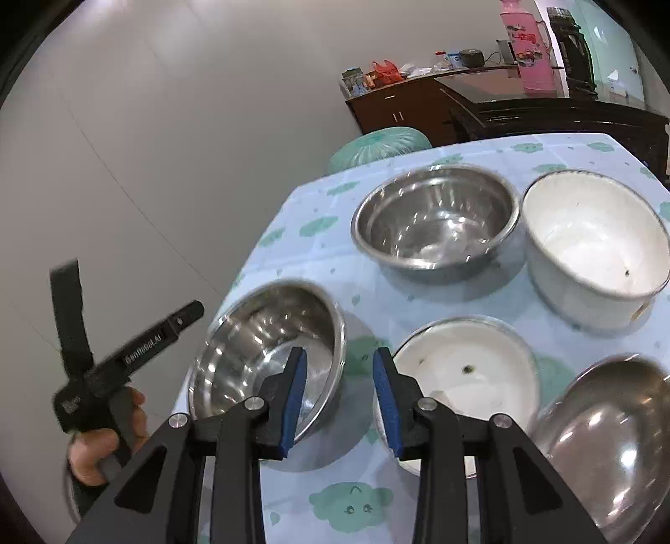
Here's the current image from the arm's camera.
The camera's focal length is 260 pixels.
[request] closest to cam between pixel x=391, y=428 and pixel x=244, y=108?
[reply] pixel x=391, y=428
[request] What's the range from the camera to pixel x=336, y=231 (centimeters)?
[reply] 38.2
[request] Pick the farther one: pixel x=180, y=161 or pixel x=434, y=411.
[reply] pixel x=180, y=161
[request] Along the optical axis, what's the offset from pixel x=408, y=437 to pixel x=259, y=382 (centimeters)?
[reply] 19.2
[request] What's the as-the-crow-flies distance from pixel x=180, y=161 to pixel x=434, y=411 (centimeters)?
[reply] 81.5
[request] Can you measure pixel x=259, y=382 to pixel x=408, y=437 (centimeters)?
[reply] 22.6
